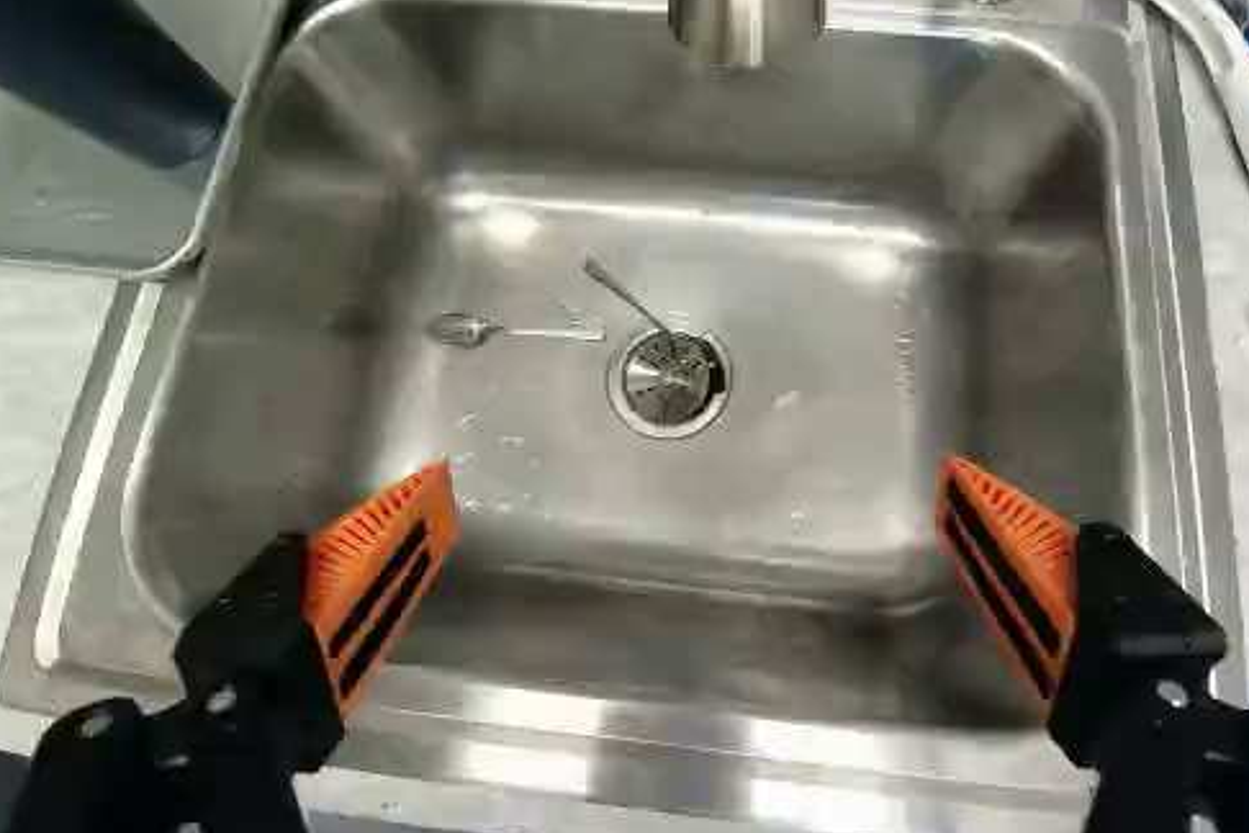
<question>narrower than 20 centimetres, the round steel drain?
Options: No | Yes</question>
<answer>Yes</answer>
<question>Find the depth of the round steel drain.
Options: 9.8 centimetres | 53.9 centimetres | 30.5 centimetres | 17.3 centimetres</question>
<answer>53.9 centimetres</answer>
